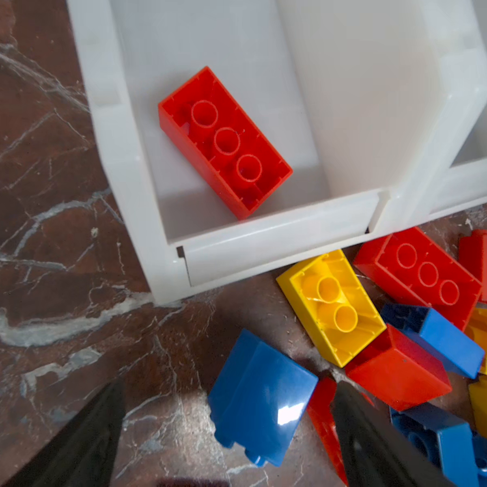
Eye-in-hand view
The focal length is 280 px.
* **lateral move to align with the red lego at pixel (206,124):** left by 1 centimeter
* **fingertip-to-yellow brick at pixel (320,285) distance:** 7 centimeters
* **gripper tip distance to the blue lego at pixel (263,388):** 3 centimeters
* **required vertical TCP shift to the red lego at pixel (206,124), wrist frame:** up by 7 centimeters
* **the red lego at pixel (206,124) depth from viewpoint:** 14 centimeters
